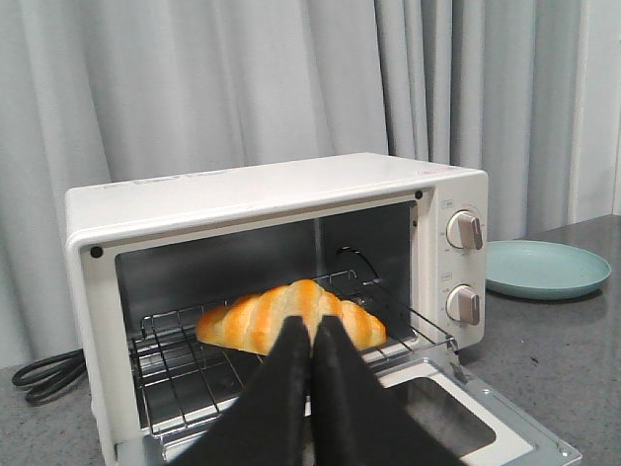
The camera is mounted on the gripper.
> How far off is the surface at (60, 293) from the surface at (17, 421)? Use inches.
Approx. 6.1 inches.
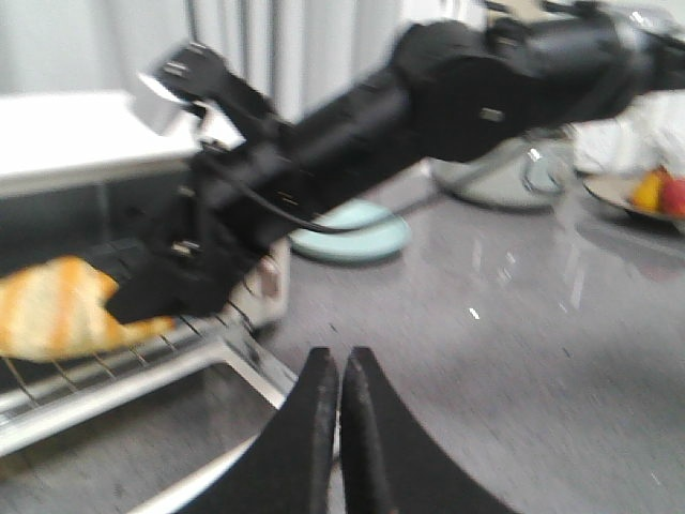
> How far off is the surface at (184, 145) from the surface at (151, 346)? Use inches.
Approx. 6.4 inches.
